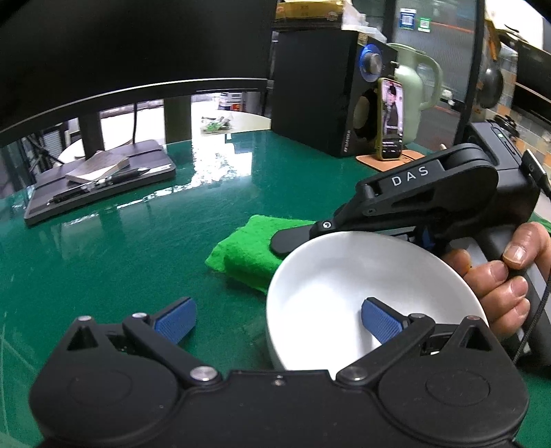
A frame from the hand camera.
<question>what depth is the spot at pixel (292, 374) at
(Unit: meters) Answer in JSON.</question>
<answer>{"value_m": 0.061}</answer>
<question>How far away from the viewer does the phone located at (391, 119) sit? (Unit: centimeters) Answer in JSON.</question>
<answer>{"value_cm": 40.9}</answer>
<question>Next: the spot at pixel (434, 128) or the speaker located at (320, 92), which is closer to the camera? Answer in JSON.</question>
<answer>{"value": "speaker located at (320, 92)"}</answer>
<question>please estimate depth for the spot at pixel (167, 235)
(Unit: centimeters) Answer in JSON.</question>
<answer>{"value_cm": 21.5}</answer>
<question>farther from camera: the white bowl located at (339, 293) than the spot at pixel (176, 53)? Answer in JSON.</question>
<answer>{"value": false}</answer>
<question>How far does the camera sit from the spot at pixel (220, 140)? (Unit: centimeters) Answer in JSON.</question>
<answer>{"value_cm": 45.8}</answer>
